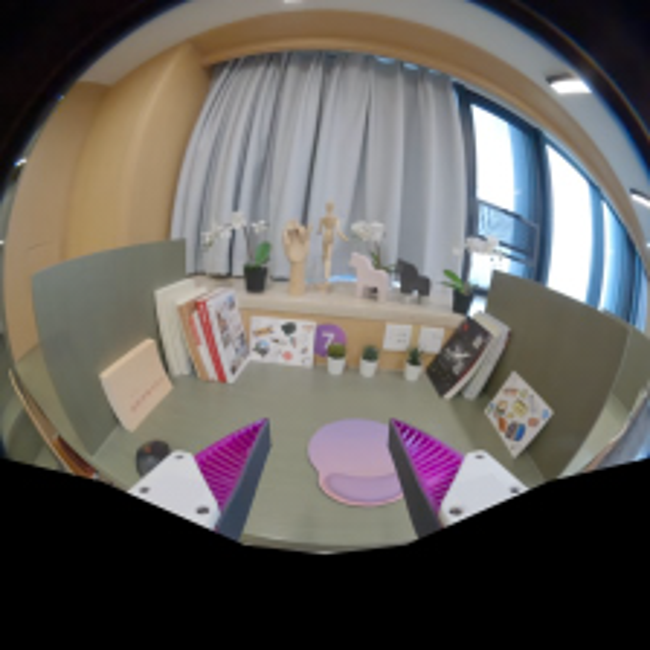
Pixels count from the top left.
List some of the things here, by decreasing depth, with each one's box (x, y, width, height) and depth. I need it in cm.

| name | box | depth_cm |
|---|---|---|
| gray curtain | [171, 52, 296, 229] | 93.0 |
| wooden mannequin figure | [319, 203, 29, 78] | 87.4 |
| white orchid plant | [351, 221, 44, 52] | 85.2 |
| white horse figurine | [348, 252, 41, 50] | 83.7 |
| white orchid plant | [200, 212, 70, 55] | 83.5 |
| black horse figurine | [398, 258, 31, 38] | 83.3 |
| book | [250, 316, 66, 53] | 82.1 |
| small potted succulent | [328, 342, 17, 32] | 79.2 |
| small potted succulent | [360, 345, 20, 32] | 78.8 |
| small potted succulent | [441, 270, 35, 43] | 78.6 |
| wooden mannequin figure | [281, 221, 29, 75] | 77.8 |
| small potted succulent | [403, 345, 21, 35] | 76.7 |
| book | [427, 316, 63, 84] | 71.6 |
| white orchid plant | [441, 238, 61, 58] | 69.7 |
| book | [197, 287, 53, 96] | 65.6 |
| book | [461, 313, 50, 87] | 59.7 |
| book | [485, 371, 69, 87] | 49.6 |
| book | [99, 340, 72, 92] | 48.8 |
| purple mouse pad | [308, 418, 95, 90] | 46.5 |
| black computer mouse | [136, 441, 35, 35] | 35.4 |

